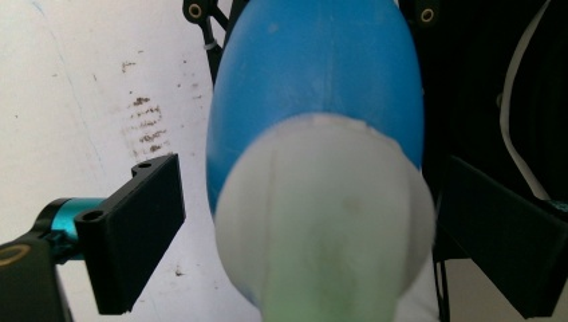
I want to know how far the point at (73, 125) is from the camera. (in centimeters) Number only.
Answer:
28.0
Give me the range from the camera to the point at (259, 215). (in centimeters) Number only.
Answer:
6.6
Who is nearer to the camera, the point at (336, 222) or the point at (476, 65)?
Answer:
point at (336, 222)
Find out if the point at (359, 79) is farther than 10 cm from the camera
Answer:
no
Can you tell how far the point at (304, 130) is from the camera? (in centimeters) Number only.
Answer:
6.6
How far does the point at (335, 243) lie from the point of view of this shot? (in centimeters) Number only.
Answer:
6.3
